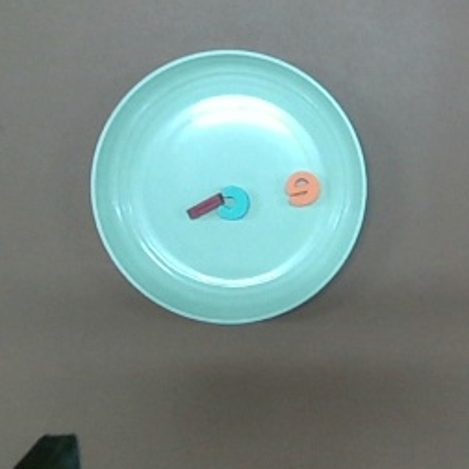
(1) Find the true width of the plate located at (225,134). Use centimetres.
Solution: About 19.7 cm
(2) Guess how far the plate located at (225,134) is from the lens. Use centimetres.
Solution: About 53.8 cm
